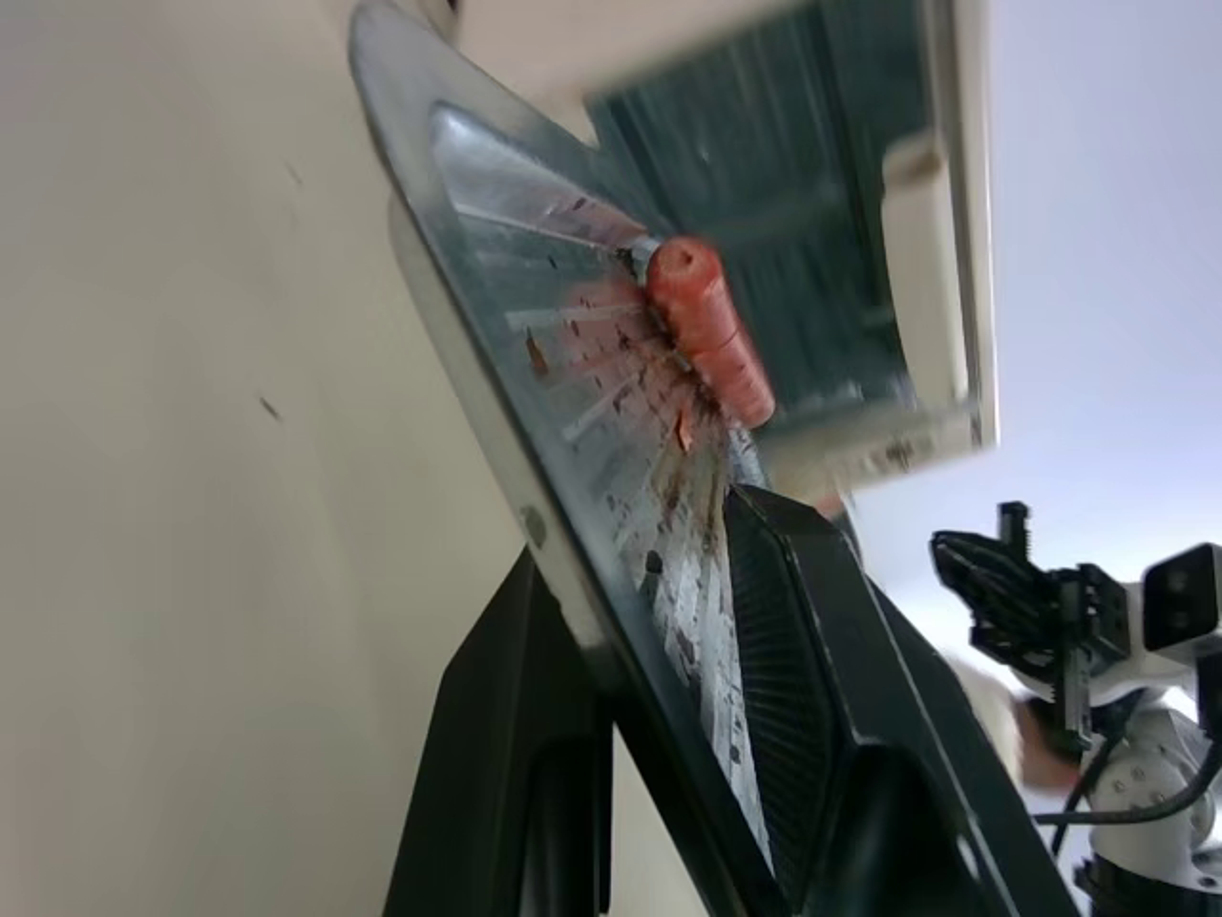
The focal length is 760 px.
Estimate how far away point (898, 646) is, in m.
0.07
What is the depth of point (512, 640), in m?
0.07
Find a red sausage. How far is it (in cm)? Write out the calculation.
Pixel: (694, 276)
Endpoints: (679, 350), (739, 320)
Span in the image = √((739 − 679)² + (350 − 320)²) = 67 px
Real span ≈ 1.2 cm
Depth = focal length × real span / span in the image = 760 × 1.2 / 67 = 13.6 cm
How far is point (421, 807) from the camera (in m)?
0.06
